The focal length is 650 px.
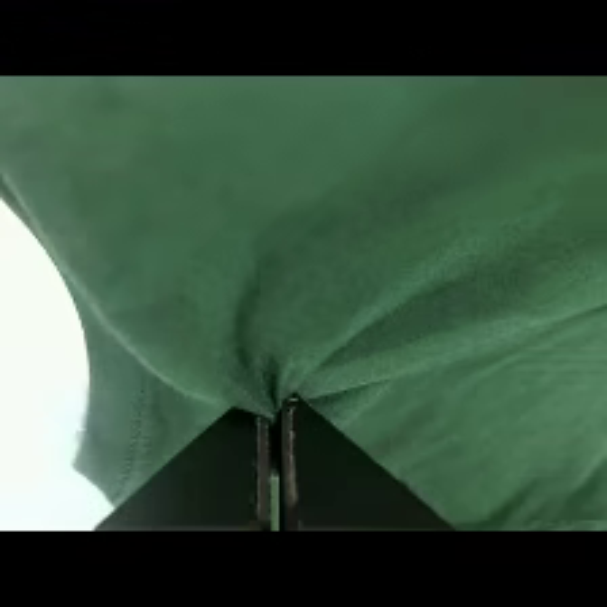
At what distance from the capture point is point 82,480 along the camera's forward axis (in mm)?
271

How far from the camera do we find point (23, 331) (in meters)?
0.230

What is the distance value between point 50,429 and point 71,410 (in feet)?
0.041

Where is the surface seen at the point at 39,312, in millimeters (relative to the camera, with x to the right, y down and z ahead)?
(-85, 0, 228)

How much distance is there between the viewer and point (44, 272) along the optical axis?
220 millimetres

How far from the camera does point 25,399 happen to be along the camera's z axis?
0.245 m

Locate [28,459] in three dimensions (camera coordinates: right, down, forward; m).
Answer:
(-0.102, 0.058, 0.260)

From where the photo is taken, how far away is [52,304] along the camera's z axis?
0.745 feet

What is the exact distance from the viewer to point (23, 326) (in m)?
0.229

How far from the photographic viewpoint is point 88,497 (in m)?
0.277

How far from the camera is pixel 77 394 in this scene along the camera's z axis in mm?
249

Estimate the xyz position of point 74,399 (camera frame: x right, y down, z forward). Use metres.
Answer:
(-0.080, 0.033, 0.250)

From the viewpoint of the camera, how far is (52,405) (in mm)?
249
